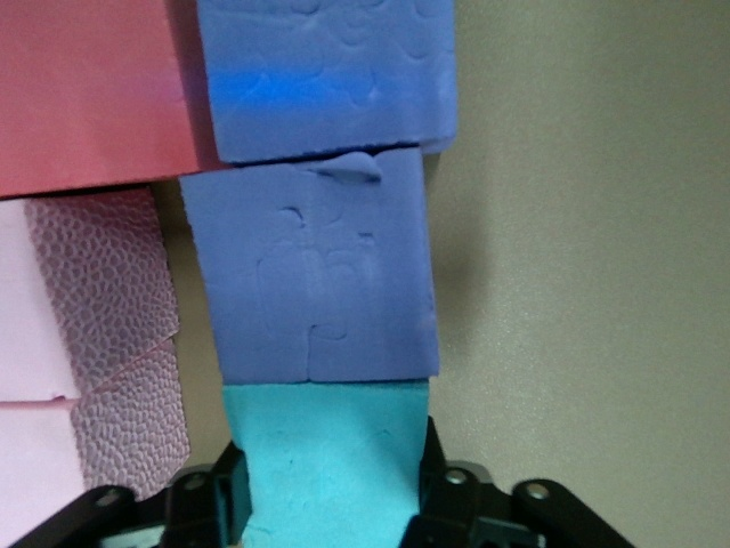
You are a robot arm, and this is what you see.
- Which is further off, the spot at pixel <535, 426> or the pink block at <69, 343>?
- The spot at pixel <535, 426>
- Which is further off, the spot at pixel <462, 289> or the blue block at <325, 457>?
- The spot at pixel <462, 289>
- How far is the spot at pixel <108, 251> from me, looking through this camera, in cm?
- 14.7 cm
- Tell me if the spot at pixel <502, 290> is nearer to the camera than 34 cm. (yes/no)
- Yes
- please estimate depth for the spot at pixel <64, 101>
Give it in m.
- 0.111 m
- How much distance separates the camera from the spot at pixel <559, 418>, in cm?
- 18.2 cm
